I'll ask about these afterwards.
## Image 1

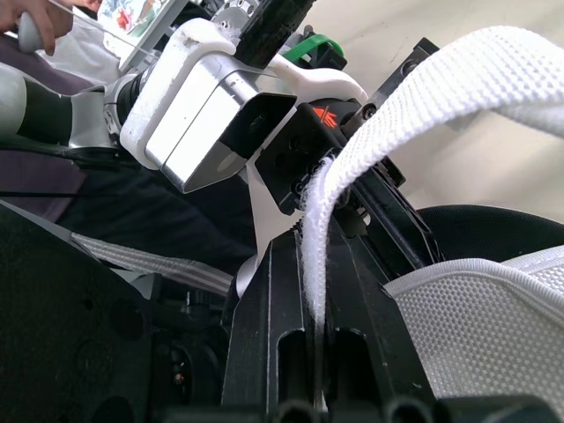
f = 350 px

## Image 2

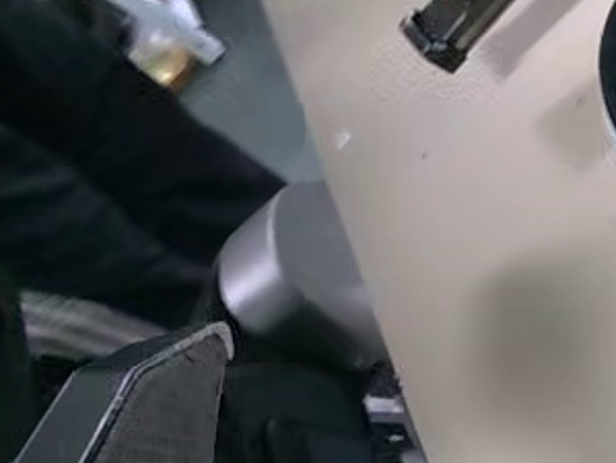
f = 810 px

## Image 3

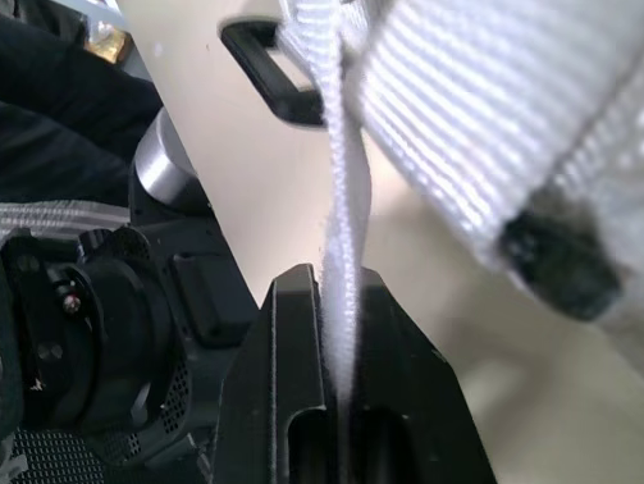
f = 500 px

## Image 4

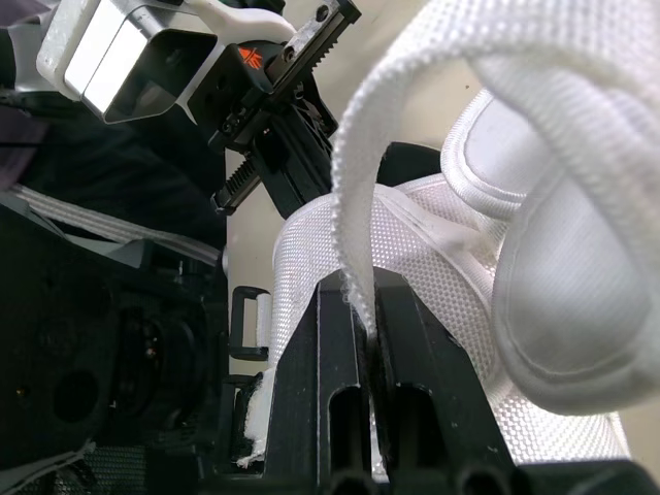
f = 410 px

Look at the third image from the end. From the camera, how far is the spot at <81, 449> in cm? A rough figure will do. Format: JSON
{"value_cm": 7}
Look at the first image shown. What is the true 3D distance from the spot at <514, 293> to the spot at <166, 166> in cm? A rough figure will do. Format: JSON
{"value_cm": 10}
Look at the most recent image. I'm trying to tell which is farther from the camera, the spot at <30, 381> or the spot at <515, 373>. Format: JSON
{"value": "spot at <30, 381>"}
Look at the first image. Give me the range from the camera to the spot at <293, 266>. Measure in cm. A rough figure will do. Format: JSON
{"value_cm": 7}
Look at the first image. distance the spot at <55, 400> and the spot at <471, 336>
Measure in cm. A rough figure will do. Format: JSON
{"value_cm": 21}
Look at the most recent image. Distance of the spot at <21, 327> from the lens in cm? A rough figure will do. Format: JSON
{"value_cm": 23}
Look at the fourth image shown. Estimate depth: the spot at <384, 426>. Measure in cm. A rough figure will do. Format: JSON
{"value_cm": 6}
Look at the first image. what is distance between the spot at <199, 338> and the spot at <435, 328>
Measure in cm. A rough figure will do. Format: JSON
{"value_cm": 26}
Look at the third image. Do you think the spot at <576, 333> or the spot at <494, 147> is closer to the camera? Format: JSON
{"value": "spot at <494, 147>"}
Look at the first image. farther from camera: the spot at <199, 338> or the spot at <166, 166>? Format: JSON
{"value": "spot at <199, 338>"}
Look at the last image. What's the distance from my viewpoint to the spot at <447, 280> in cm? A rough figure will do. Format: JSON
{"value_cm": 11}
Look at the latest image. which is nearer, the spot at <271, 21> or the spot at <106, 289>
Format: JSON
{"value": "spot at <271, 21>"}
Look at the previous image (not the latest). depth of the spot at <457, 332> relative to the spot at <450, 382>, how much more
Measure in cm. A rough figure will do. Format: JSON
{"value_cm": 4}
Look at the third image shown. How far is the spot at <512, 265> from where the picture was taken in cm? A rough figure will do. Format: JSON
{"value_cm": 7}
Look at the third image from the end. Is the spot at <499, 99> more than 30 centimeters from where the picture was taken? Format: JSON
{"value": false}
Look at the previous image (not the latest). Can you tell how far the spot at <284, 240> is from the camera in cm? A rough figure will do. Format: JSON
{"value_cm": 14}
